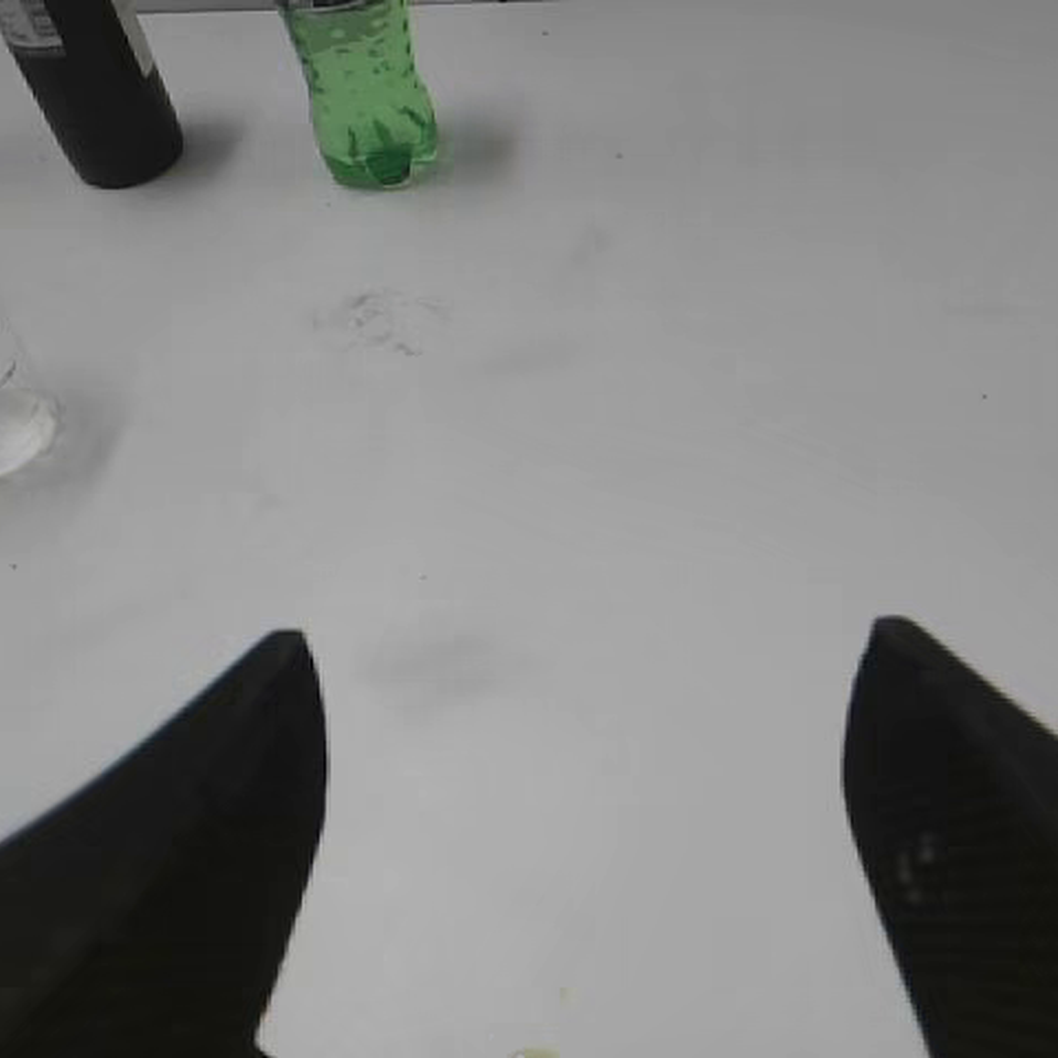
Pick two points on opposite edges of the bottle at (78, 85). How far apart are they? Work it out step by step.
True size ≈ 5.9 cm
Endpoints: (39, 105), (149, 49)
Apparent size = sqrt((149 - 39)^2 + (105 - 49)^2) = 123 px
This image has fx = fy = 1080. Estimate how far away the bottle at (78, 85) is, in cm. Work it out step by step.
Depth = focal length * true size / apparent size = 1080 * 5.9 / 123 = 51.8 cm
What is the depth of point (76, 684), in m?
0.38
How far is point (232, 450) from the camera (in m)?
0.44
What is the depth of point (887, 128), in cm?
54.6
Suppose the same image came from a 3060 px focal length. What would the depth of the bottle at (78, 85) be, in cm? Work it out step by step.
Depth = focal length * true size / apparent size = 3060 * 5.9 / 123 = 146.8 cm
